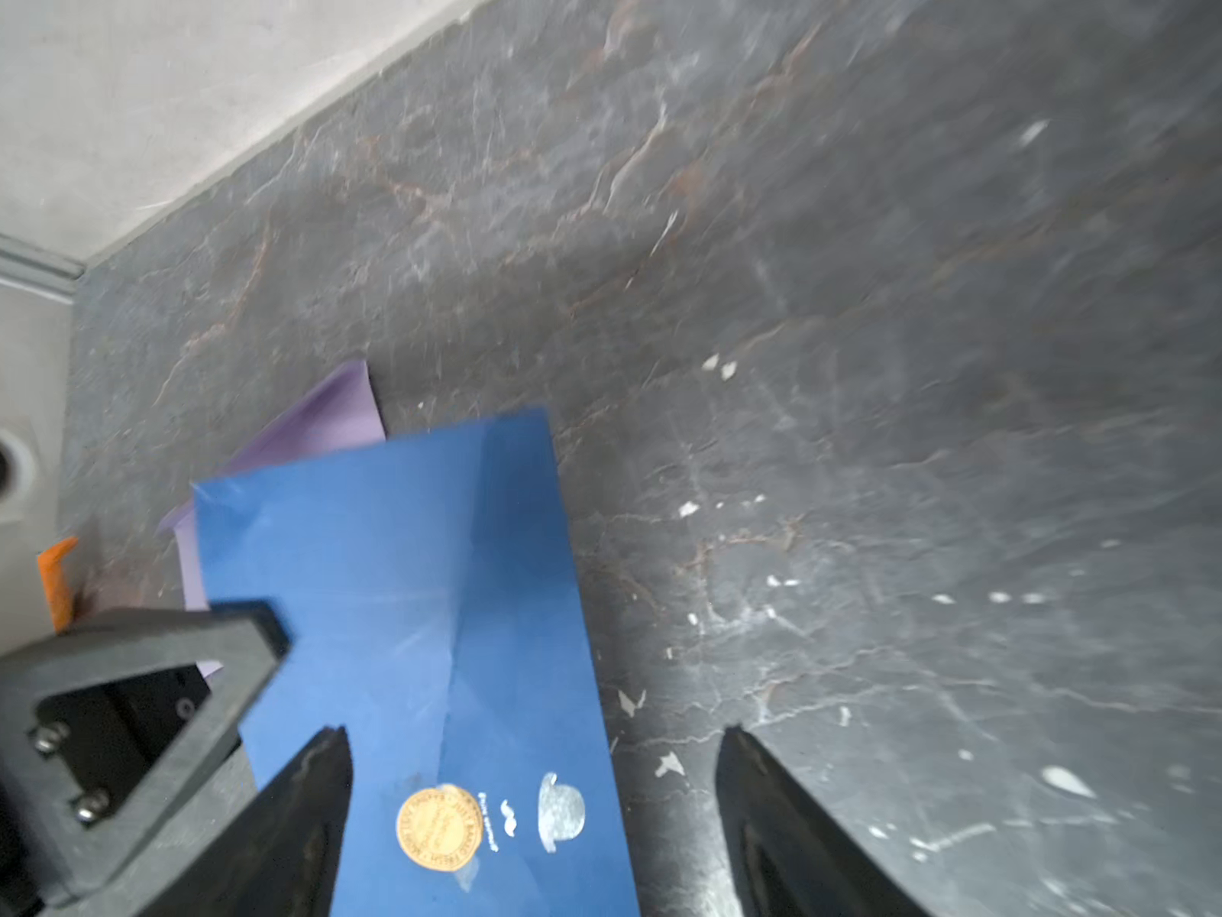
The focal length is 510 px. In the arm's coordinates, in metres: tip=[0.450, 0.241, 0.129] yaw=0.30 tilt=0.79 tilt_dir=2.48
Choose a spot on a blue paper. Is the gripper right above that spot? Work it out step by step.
Blue paper: pixel (401, 545)
Going straight down, the gripper lands at: (695, 650)
Offset right in the picture ≈ -0.056 m
Offset up in the picture ≈ 0.035 m
Picture right, in the arm's axes = (cos(yaw), sin(yaw)) = (cos(0.30), sin(0.30)) = (0.955, 0.296)
Picture up, in the arm's axes = (-sin(yaw), cos(yaw)) = (-0.296, 0.955)
Move = offset right × picture right + offset up × picture up = -0.056 × (0.955, 0.296) + 0.035 × (-0.296, 0.955) = (-0.064, 0.017) m
Goal = tip + move = (0.450, 0.241) + (-0.064, 0.017) = (0.386, 0.258) m
Length of the move = √((-0.064)² + 0.017²) = 0.066 m
Lined up (within 0.02 m)? 0.066 ≥ 0.02, so no
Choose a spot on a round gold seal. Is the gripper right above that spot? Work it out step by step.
Round gold seal: pixel (441, 823)
Going straight down, the gripper lands at: (695, 650)
Offset right in the picture ≈ -0.057 m
Offset up in the picture ≈ -0.040 m
Picture right, in the arm's axes = (cos(yaw), sin(yaw)) = (cos(0.30), sin(0.30)) = (0.955, 0.296)
Picture up, in the arm's axes = (-sin(yaw), cos(yaw)) = (-0.296, 0.955)
Move = offset right × picture right + offset up × picture up = -0.057 × (0.955, 0.296) + (-0.040) × (-0.296, 0.955) = (-0.043, -0.055) m
Goal = tip + move = (0.450, 0.241) + (-0.043, -0.055) = (0.407, 0.186) m
Length of the move = √((-0.043)² + (-0.055)²) = 0.070 m
Lined up (within 0.02 m)? 0.070 ≥ 0.02, so no
